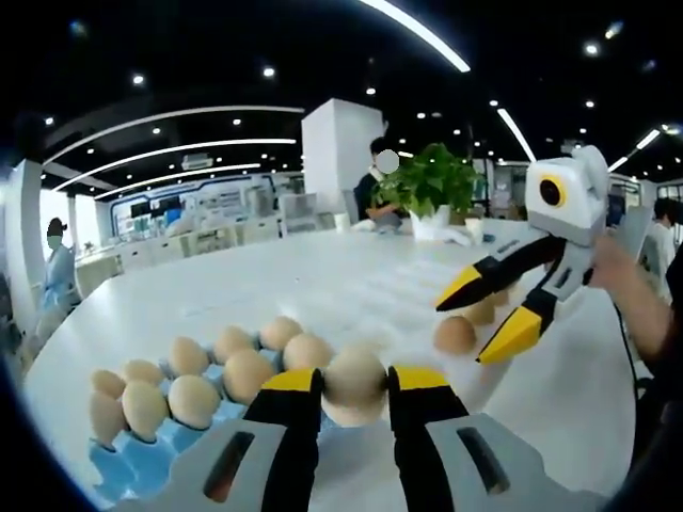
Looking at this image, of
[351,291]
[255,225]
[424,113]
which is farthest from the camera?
[424,113]

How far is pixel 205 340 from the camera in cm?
24.6

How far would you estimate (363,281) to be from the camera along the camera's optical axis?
352mm

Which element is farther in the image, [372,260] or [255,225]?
[255,225]

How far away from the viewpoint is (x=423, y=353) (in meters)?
0.17

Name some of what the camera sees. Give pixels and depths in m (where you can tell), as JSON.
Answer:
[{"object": "pale egg", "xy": [353, 386], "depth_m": 0.098}, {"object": "round white table", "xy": [267, 288], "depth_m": 0.427}, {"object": "blue egg tray", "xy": [132, 465]}, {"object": "brown egg", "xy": [455, 335], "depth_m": 0.167}, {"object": "potted plant", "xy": [430, 190], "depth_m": 0.640}]

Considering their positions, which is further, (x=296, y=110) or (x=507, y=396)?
(x=296, y=110)

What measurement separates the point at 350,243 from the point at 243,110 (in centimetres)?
406.4

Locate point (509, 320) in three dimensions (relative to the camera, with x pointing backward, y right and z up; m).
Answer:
(-0.121, 0.108, -0.040)

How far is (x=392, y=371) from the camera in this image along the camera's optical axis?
0.337 feet

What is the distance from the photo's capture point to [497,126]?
3.49 meters

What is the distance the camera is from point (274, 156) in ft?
17.80

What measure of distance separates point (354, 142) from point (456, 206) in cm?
316.4

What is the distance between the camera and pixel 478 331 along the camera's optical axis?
0.18 meters

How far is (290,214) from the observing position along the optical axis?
9.742ft

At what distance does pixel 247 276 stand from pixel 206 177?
20.722 ft

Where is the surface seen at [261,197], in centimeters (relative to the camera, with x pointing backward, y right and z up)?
(-323.7, -135.0, 98.6)

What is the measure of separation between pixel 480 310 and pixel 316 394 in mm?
188
